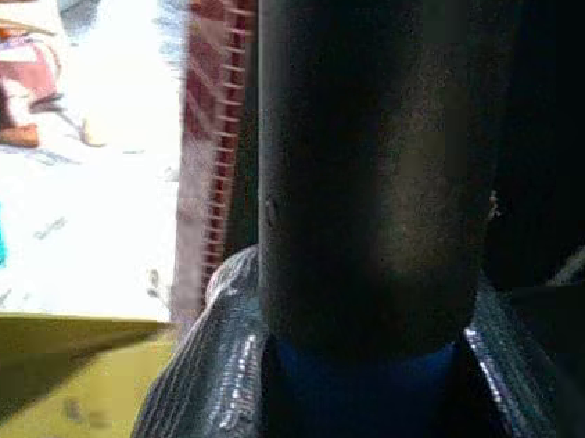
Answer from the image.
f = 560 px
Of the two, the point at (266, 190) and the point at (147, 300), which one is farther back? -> point at (147, 300)
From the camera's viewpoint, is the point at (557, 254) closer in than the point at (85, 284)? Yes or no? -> yes
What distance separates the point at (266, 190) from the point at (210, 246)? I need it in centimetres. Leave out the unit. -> 65.3
